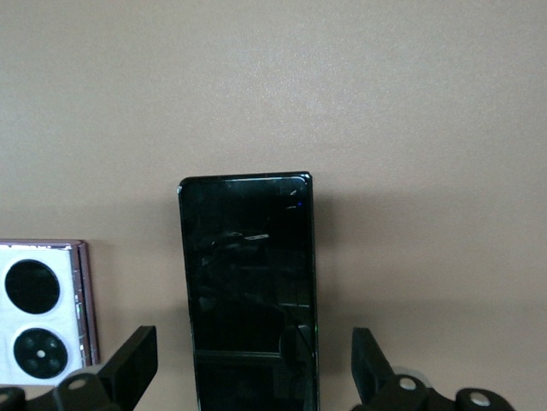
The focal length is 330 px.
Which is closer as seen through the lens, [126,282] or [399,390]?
[399,390]

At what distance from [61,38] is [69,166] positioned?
0.222ft

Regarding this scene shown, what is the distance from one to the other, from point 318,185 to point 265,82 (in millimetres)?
60

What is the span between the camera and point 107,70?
0.577ft

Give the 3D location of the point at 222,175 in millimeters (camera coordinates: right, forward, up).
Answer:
(-29, 181, 19)

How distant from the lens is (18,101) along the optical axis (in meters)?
0.182

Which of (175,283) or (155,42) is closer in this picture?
(155,42)

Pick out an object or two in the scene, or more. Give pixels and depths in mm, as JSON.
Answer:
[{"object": "slab phone", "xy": [249, 291], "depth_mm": 175}, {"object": "lavender flip phone", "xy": [43, 312], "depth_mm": 185}]

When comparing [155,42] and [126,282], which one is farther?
[126,282]

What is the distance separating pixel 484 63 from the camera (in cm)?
16.2

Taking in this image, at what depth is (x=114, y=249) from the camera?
19.3cm

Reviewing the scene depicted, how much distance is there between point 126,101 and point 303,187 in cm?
10.7

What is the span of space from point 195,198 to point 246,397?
11.6 cm

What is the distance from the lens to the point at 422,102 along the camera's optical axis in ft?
0.549

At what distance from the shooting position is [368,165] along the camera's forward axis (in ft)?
0.572

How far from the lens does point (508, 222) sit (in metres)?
0.174

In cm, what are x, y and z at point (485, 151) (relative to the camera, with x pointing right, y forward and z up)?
(10.8, 16.9, 2.9)

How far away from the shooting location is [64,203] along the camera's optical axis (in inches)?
7.49
